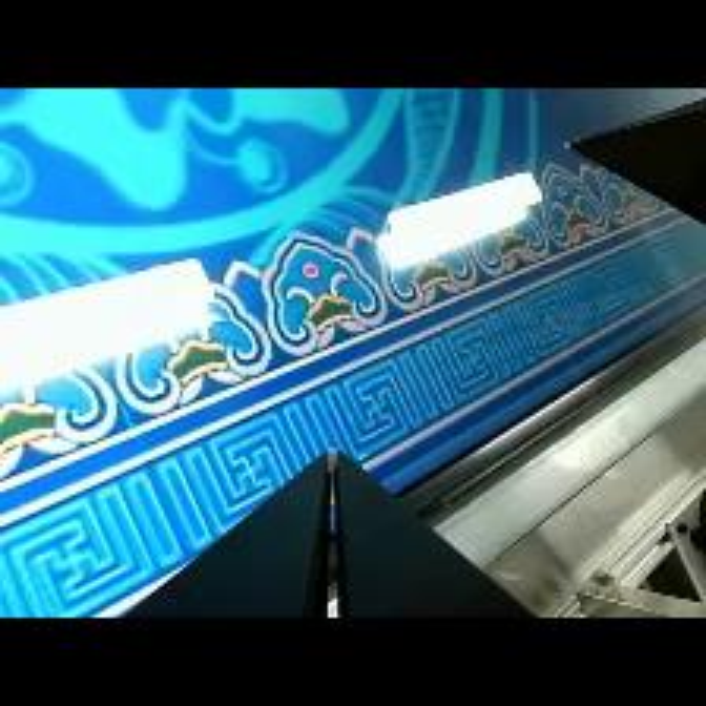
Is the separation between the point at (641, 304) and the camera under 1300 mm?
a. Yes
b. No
a
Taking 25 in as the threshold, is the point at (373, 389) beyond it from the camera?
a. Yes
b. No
b
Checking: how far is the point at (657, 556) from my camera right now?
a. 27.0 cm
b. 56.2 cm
b
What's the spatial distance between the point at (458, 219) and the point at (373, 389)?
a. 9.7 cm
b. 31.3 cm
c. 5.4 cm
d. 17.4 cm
d
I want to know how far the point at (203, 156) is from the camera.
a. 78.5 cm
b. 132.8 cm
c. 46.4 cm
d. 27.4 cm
c
